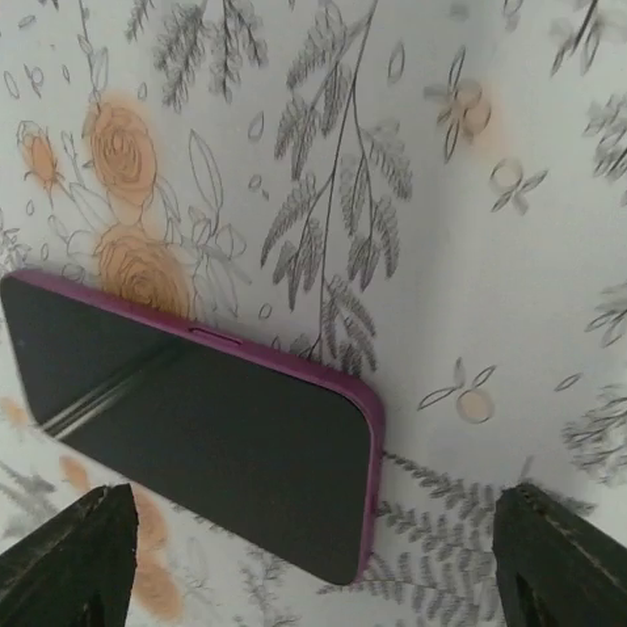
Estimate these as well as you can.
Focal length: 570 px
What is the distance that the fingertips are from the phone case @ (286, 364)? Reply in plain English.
The gap from the gripper tips to the phone case is around 58mm.

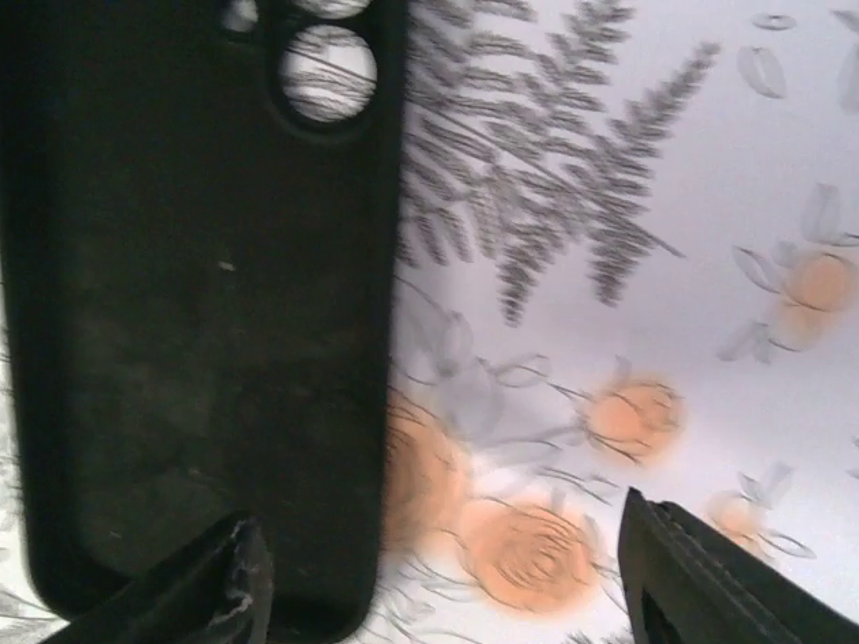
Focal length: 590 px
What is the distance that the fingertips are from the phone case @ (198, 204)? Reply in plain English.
The gap from the gripper tips to the phone case @ (198, 204) is around 79mm.

